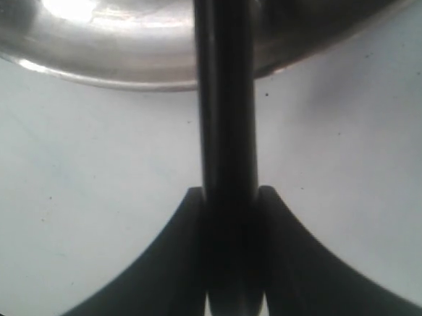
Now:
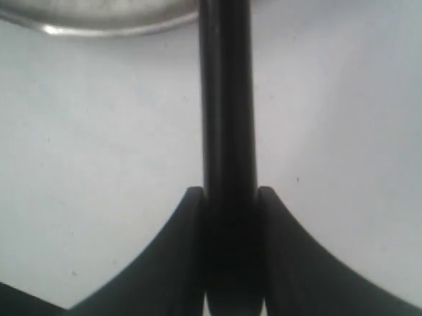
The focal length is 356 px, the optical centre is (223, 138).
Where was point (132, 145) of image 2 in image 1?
[137, 212]
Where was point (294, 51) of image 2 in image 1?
[340, 145]
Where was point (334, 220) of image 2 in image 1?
hidden
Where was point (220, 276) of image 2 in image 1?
moved
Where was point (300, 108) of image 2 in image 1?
[337, 203]
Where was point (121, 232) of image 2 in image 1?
hidden
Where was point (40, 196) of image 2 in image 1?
[32, 245]
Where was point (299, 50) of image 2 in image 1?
[346, 145]
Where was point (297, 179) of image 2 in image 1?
hidden
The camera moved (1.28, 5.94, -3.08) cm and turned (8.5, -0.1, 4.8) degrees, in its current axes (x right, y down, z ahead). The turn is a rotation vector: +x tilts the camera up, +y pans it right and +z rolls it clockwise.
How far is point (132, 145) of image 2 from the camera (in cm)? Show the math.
In image 1: (137, 212)
Lens distortion: small
Corrected for the turn = (137, 212) rotated by (-8.5, 0.1, -4.8) degrees = (143, 277)
Disparity in y = 277 - 145 = 132 px
Pixels from centre = 277 - 138 = 139 px
Depth = (focal length · move down - pixels from centre · move ahead) / disparity = (356 · 5.94 - 139 · (-3.08)) / 132 = (2114.64 - (-428.12)) / 132 = 2542.76 / 132 = 19.3 cm
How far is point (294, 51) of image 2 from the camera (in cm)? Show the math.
In image 1: (340, 145)
Lens distortion: small
Corrected for the turn = (340, 145) rotated by (-8.5, 0.1, -4.8) degrees = (345, 188)
Disparity in y = 188 - 51 = 137 px
Pixels from centre = 188 - 138 = 50 px
Depth = (focal length · move down - pixels from centre · move ahead) / disparity = (356 · 5.94 - 50 · (-3.08)) / 137 = (2114.64 - (-154)) / 137 = 2268.64 / 137 = 16.6 cm
